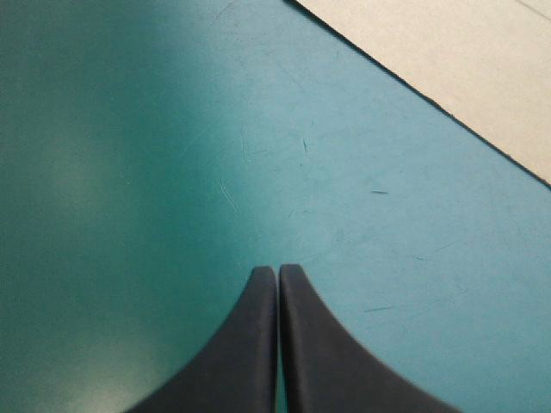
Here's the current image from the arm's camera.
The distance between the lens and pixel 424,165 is 24.3 centimeters.
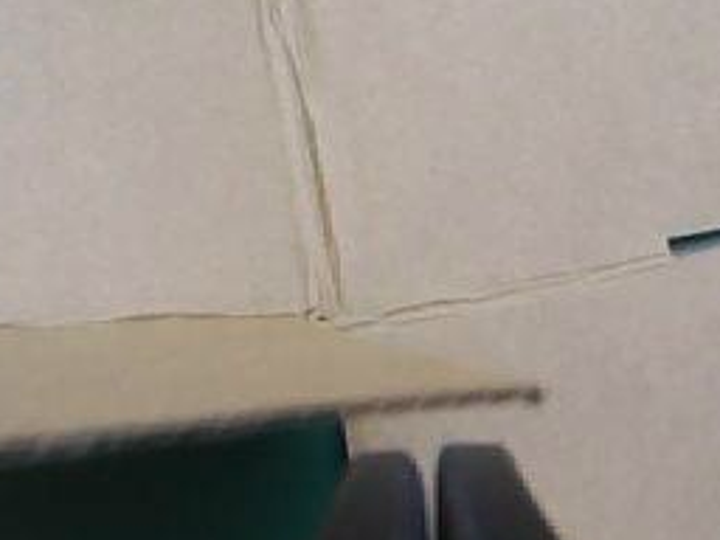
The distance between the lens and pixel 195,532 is 22.5 centimeters.
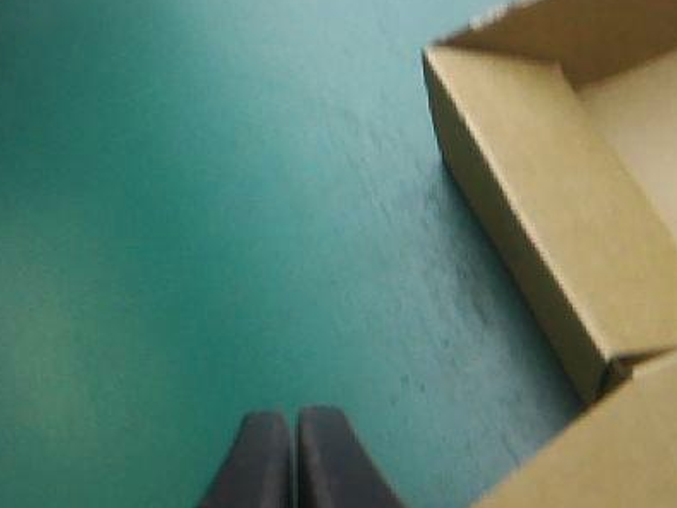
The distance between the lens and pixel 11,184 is 54.7 centimeters.
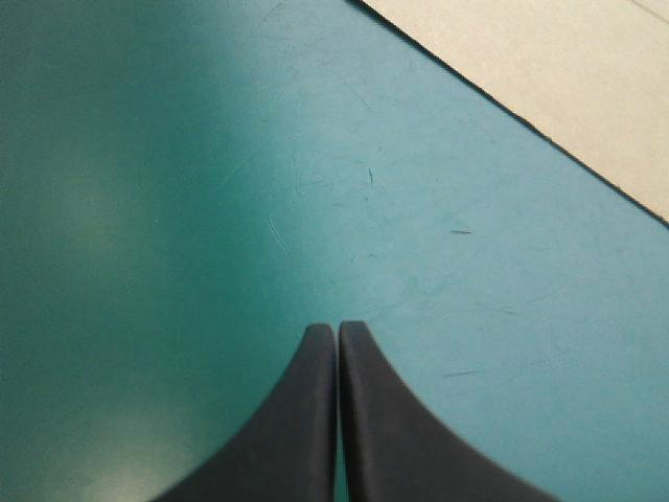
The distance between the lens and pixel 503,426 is 20.8 centimeters.
